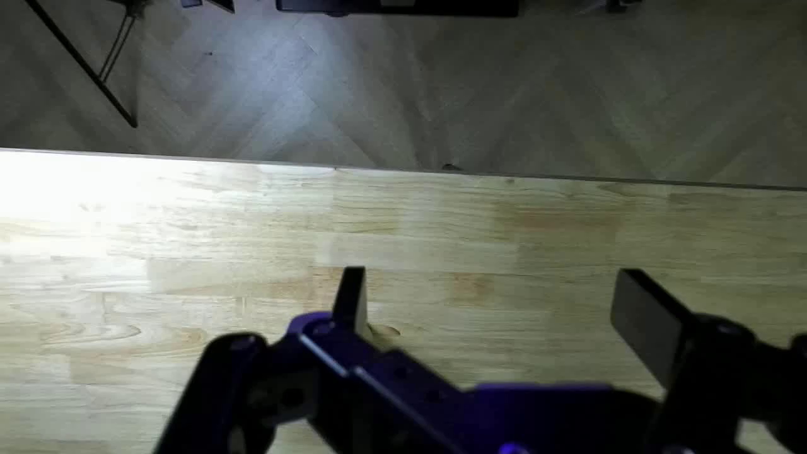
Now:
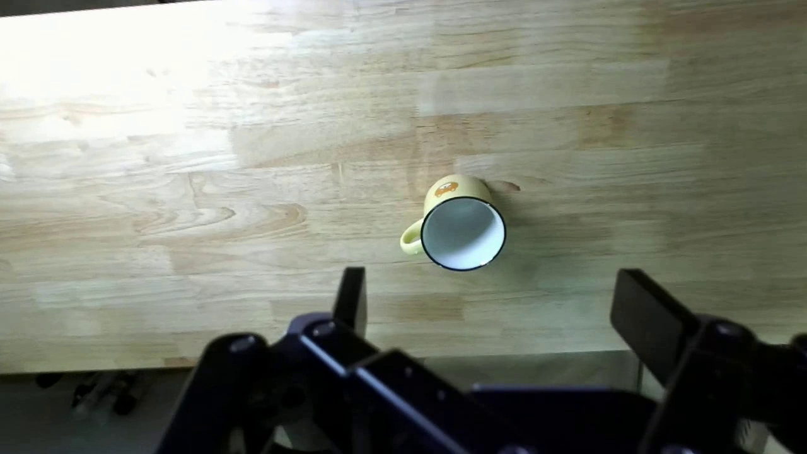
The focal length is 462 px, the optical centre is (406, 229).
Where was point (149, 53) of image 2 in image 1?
[85, 191]
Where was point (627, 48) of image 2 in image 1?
[485, 232]
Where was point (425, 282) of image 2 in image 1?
hidden
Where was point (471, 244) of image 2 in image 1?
hidden
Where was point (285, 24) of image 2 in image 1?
[209, 183]
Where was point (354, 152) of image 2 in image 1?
[257, 289]
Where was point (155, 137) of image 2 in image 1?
[77, 259]
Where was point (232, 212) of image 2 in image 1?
[138, 330]
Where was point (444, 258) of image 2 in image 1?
hidden
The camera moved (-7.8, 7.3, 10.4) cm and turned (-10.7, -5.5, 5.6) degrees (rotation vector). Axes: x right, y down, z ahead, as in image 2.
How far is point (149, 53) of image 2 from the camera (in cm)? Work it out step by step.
Same point in image 1: (85, 191)
Lens distortion: small
Corrected for the turn = (85, 191) rotated by (10.7, 5.5, -5.6) degrees = (133, 136)
Disparity in y = 136 − 53 = 83 px
Pixels from centre = 136 − 229 = -93 px
Depth = (focal length × move down − pixels from centre × move ahead) ÷ disparity = (462 × 7.3 − (-93) × 10.4) ÷ 83 = (3372.6 − (-967.2)) ÷ 83 = 4339.8 ÷ 83 = 52.3 cm
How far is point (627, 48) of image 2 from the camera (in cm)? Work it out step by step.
Same point in image 1: (485, 232)
Lens distortion: small
Corrected for the turn = (485, 232) rotated by (10.7, 5.5, -5.6) degrees = (529, 134)
Disparity in x = 529 − 627 = -98 px
Pixels from centre = 529 − 406 = 123 px
Depth = (focal length × move right − pixels from centre × move ahead) ÷ disparity = (462 × (-7.8) − 123 × 10.4) ÷ (-98) = (-3603.6 − 1279.2) ÷ (-98) = -4882.8 ÷ (-98) = 49.8 cm
